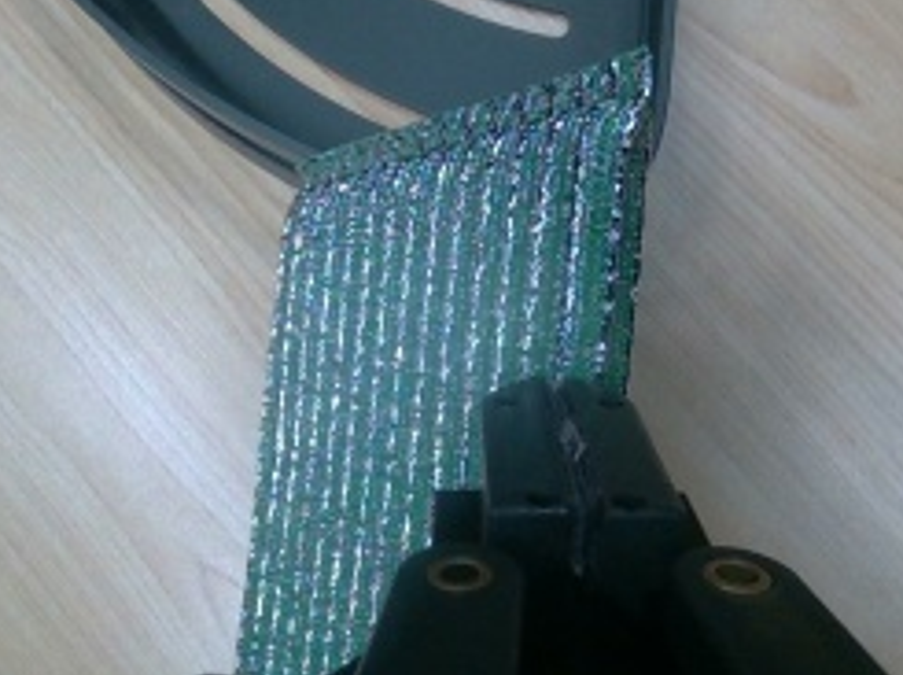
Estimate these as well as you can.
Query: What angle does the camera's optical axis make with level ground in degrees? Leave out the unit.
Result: 80
